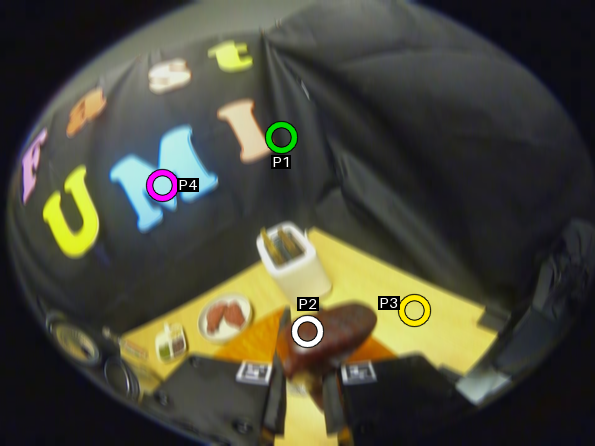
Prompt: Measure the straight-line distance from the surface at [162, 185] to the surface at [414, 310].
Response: 89.0cm.

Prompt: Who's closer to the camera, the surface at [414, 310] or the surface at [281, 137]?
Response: The surface at [414, 310].

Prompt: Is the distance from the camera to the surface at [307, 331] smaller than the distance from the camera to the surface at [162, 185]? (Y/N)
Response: Y.

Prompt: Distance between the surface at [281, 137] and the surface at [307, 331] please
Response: 92.6cm.

